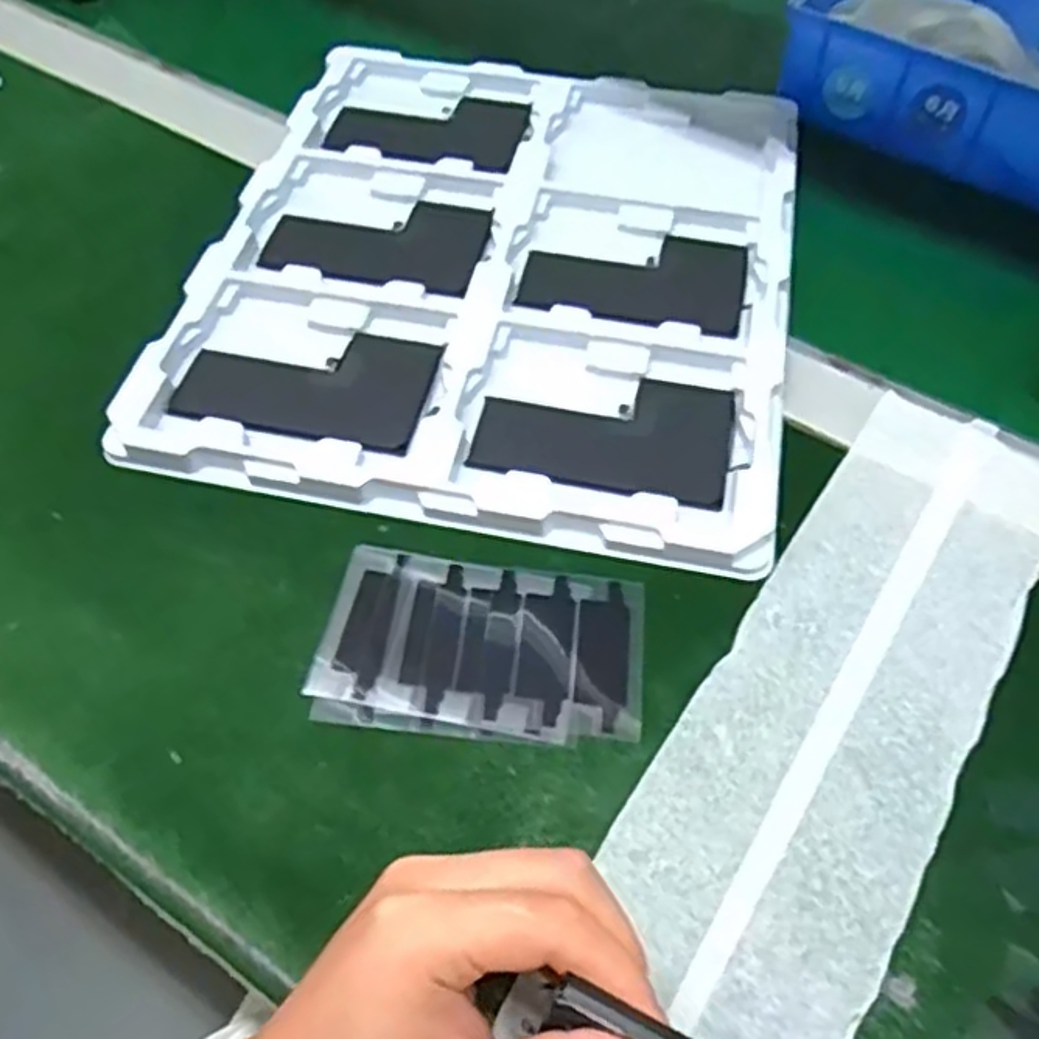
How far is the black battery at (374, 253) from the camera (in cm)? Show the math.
Endpoints: (277, 225), (482, 255)
Actual size ≈ 10.6 cm
Apparent size = √((482 - 277)² + (255 - 225)²) = 207 px
Focal length ≈ 900 px
Depth = focal length × actual size / apparent size = 900 × 10.6 / 207 = 46.1 cm
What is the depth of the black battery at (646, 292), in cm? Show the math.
Endpoints: (527, 261), (744, 293)
Actual size ≈ 10.9 cm
Apparent size = √((744 - 527)² + (293 - 261)²) = 219 px
Depth = focal length × actual size / apparent size = 900 × 10.9 / 219 = 44.8 cm
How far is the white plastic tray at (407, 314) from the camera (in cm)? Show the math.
Endpoints: (119, 384), (779, 504)
Actual size ≈ 33.4 cm
Apparent size = √((779 - 119)² + (504 - 384)²) = 671 px
Depth = focal length × actual size / apparent size = 900 × 33.4 / 671 = 44.8 cm
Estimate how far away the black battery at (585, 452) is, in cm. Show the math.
Endpoints: (481, 413), (729, 454)
Actual size ≈ 10.9 cm
Apparent size = √((729 - 481)² + (454 - 413)²) = 251 px
Depth = focal length × actual size / apparent size = 900 × 10.9 / 251 = 39.1 cm
